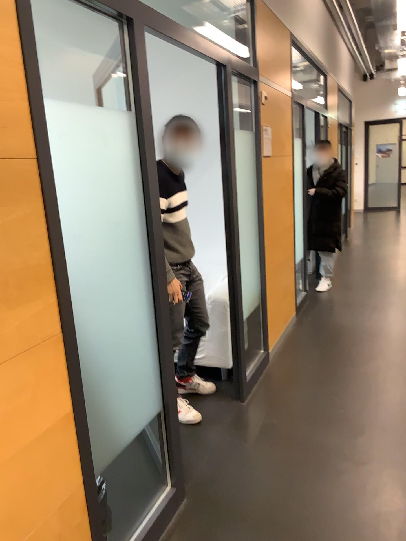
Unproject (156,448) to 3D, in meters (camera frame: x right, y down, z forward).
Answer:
(-0.25, 1.01, 2.47)

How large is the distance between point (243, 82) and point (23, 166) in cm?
229

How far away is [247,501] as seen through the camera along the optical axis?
6.78ft

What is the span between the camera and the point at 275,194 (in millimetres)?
3756

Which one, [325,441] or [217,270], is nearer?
[325,441]

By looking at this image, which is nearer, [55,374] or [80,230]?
[55,374]

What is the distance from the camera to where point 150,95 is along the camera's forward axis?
369cm

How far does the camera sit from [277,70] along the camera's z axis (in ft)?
12.4

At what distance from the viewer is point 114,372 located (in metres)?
1.64

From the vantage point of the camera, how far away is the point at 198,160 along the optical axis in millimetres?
3836

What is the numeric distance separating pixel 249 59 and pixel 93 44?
176 cm

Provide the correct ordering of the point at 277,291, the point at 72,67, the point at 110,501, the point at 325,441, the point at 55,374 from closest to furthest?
the point at 55,374 → the point at 110,501 → the point at 325,441 → the point at 277,291 → the point at 72,67

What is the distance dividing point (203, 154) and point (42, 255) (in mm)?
2793

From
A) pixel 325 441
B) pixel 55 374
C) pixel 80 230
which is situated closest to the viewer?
pixel 55 374

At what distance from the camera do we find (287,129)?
4.09m

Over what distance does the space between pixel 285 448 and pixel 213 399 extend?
678 millimetres

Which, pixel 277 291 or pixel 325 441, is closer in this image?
pixel 325 441

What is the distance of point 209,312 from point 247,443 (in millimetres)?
1050

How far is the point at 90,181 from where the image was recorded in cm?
149

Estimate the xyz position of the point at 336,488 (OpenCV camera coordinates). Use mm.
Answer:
(628, 1048, 2105)

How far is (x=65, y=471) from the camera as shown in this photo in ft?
4.48

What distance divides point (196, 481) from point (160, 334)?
0.81 meters

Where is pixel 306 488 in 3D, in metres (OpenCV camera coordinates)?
(0.49, 1.06, 2.12)
